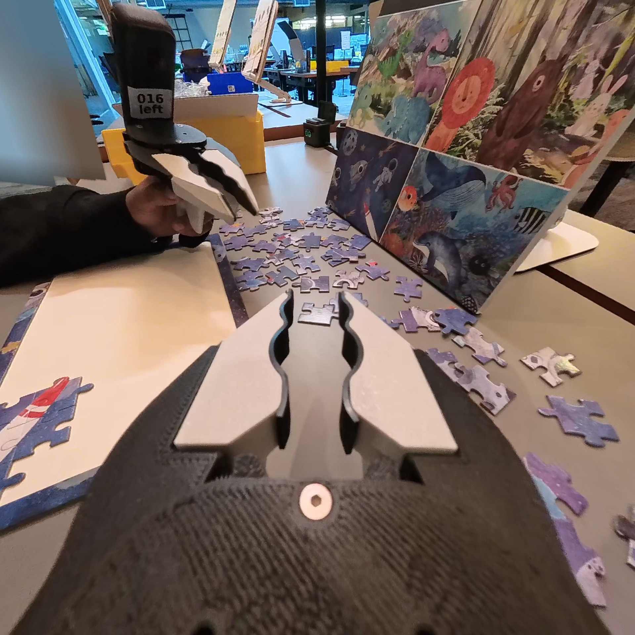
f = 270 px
- Next, the distance between the point at column 157, row 512 and the point at column 341, row 283. (Unit: centimeters) Digits only.
= 26.2
- Which one is deeper in the image, the point at column 388, row 24 or the point at column 157, row 512?
= point at column 388, row 24
- How distant is the point at column 242, row 446 from the point at column 514, row 3? (Unit: centimeters) Digits only.
= 34.9
- From the camera's point of view, is the point at column 341, row 283 or the point at column 622, row 47 farther away?
= point at column 341, row 283
- Camera distance of the point at column 156, row 364? (Unit: centimeters) Digits only.
= 22.3
- Camera-to-point at column 514, row 3 range? (Unit: centimeters) Digits only.
= 20.4
